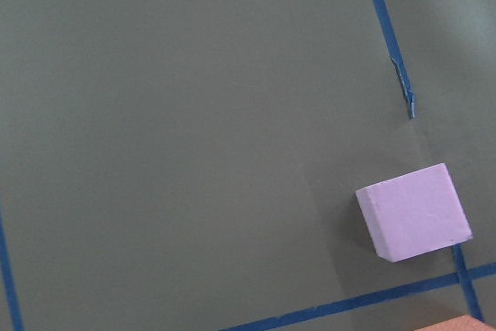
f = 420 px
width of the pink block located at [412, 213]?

6.9 centimeters

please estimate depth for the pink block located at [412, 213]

31.2 centimeters

